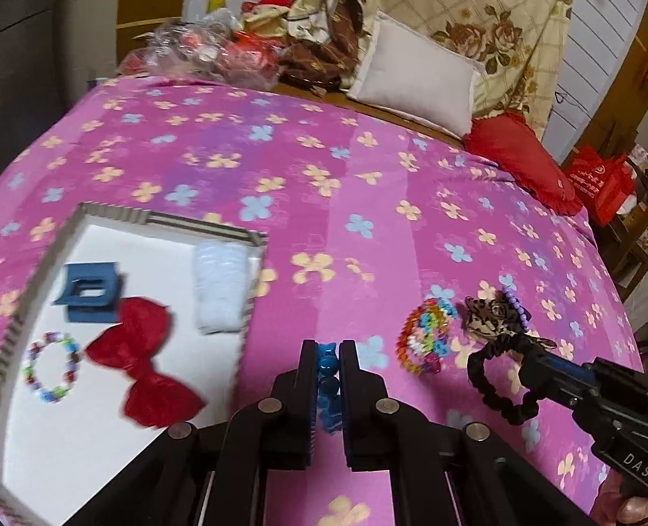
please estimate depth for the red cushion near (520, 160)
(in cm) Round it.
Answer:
Its depth is about 65 centimeters.
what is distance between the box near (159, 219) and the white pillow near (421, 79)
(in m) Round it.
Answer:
~0.84 meters
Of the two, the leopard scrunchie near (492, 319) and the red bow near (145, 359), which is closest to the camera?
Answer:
The red bow is nearer the lens.
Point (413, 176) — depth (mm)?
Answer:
Looks like 447 millimeters.
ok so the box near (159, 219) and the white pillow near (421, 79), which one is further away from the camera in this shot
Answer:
It would be the white pillow.
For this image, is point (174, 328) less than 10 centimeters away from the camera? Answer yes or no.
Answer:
No
